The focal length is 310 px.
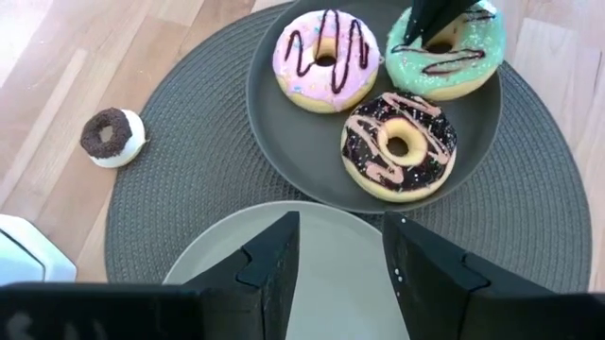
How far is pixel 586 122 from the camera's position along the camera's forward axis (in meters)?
0.25

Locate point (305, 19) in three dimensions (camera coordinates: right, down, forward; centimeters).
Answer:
(0.1, -12.1, 23.9)

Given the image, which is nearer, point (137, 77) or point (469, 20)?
point (469, 20)

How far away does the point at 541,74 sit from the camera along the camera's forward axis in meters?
0.26

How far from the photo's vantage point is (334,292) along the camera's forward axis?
0.709 ft

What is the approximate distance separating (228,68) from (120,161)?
11.7 centimetres

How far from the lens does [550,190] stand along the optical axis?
0.23 meters

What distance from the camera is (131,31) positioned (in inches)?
11.13

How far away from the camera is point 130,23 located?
0.935 feet

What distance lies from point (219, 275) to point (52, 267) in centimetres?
22.0

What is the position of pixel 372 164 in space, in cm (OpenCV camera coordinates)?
(4.6, -0.6, 20.8)

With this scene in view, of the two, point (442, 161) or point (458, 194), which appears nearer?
point (442, 161)

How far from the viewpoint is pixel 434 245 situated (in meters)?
0.08

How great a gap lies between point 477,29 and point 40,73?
1.206ft

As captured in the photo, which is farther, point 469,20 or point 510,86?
point 510,86

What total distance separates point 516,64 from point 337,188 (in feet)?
0.64

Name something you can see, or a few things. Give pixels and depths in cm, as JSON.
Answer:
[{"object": "light grey plate", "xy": [326, 284], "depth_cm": 21.7}, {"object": "pink donut", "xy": [326, 59], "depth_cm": 24.0}, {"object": "small brown donut", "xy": [112, 137], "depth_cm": 23.1}, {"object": "dark plate", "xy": [285, 142], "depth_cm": 24.0}]

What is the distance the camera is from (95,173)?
0.25 metres
